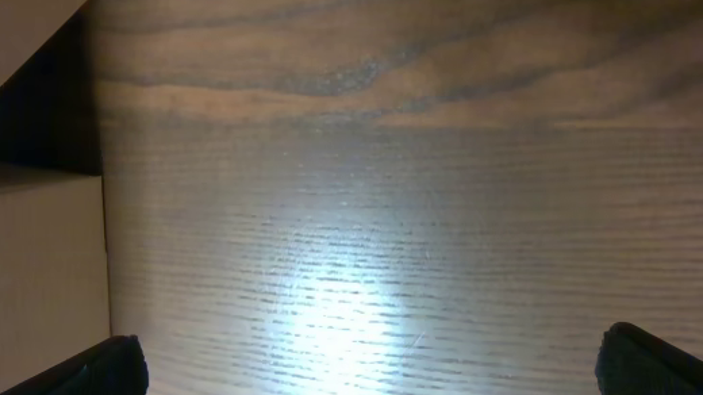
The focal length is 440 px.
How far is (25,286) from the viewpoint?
0.210 meters

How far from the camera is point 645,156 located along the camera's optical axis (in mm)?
170

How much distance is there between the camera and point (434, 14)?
18.3cm

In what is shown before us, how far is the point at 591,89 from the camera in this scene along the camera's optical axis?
172 millimetres

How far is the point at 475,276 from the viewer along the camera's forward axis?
198 millimetres

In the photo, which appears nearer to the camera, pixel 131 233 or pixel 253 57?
pixel 253 57

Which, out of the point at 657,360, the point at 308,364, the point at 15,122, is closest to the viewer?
the point at 657,360

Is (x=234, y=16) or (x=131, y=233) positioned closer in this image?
(x=234, y=16)

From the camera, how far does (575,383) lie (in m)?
0.088

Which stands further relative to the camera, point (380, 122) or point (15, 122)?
point (15, 122)

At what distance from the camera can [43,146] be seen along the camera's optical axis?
0.256m

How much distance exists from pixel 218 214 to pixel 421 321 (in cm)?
11.7

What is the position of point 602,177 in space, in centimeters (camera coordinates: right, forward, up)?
(10.2, 17.6, 0.8)

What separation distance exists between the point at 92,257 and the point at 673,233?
286 millimetres

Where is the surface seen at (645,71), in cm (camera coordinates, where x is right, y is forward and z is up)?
(11.2, 16.6, 4.8)

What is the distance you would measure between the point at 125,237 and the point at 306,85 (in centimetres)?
14.0

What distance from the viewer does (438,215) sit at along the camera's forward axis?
0.651 ft

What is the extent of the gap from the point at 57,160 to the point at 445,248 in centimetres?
22.5

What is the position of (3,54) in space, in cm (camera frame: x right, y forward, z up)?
(-14.7, 18.6, 6.0)

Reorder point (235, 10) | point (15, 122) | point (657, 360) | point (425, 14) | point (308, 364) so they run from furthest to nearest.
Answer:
point (15, 122) → point (308, 364) → point (235, 10) → point (425, 14) → point (657, 360)

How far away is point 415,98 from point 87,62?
0.178 m

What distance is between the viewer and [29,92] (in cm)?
25.2

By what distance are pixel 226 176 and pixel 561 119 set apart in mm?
158
